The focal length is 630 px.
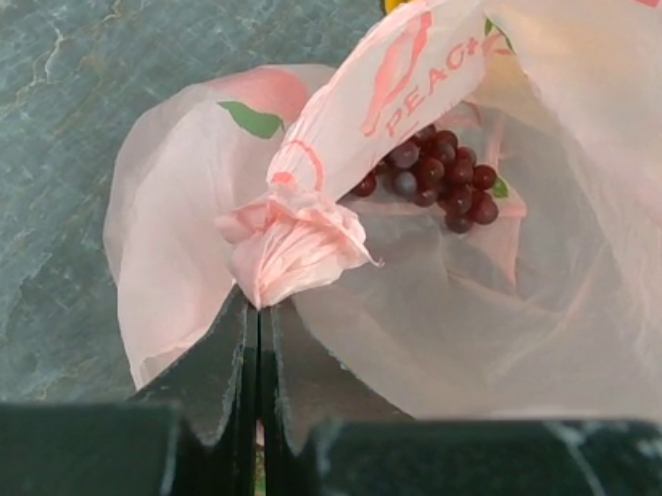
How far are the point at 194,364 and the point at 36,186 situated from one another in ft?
1.232

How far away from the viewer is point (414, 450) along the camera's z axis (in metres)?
0.034

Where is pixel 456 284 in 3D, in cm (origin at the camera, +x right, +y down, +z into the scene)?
(8.5, 2.4, 44.2)

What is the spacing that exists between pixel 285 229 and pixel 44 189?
34.2cm

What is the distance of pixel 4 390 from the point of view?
38.1cm

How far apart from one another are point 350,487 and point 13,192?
439mm

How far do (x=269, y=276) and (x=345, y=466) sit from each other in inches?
3.79

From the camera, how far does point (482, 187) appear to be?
42.1cm

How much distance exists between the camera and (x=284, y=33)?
0.511m

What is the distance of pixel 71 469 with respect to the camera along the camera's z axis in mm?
31

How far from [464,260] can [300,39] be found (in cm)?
22.6

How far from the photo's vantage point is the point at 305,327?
0.117 m

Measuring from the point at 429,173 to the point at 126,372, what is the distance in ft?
0.781

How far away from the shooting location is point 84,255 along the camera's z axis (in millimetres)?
417

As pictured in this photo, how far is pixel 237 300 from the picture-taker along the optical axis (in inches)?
5.15

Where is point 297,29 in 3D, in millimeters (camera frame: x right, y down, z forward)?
(-28, -181, 516)

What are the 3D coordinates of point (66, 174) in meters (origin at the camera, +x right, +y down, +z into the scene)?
(-0.185, -0.051, 0.426)

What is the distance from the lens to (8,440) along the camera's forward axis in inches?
1.25
